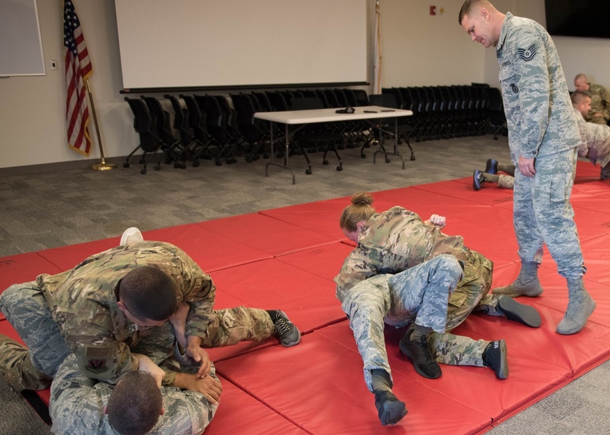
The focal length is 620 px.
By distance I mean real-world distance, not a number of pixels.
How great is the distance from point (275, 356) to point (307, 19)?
7.59 metres

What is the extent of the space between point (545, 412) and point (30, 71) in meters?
7.37

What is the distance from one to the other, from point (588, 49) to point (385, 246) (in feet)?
29.3

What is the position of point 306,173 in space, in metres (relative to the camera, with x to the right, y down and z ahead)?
(0.02, -0.57, 7.96)

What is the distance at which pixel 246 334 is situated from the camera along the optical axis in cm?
311

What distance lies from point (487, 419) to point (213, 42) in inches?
291

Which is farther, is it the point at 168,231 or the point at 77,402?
the point at 168,231

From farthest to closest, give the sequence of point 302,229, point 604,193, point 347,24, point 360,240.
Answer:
point 347,24
point 604,193
point 302,229
point 360,240

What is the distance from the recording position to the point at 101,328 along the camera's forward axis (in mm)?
2222

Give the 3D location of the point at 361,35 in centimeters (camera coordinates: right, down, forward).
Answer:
(94, -302, 1031)

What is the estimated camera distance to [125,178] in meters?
7.85

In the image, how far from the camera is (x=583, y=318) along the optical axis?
3.33m

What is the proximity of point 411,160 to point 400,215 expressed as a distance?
234 inches

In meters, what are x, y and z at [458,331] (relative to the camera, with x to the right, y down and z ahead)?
(0.83, 0.61, 3.33)

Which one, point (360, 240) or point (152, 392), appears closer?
point (152, 392)

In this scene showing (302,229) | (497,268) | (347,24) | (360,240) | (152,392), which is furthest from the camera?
(347,24)

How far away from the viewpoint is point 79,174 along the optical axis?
8122 mm

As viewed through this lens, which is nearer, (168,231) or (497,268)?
(497,268)

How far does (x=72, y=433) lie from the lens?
230 centimetres

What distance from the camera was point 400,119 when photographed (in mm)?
9934

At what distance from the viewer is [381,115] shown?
26.4 ft

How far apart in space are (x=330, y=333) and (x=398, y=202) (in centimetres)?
312

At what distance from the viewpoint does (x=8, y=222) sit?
5854mm
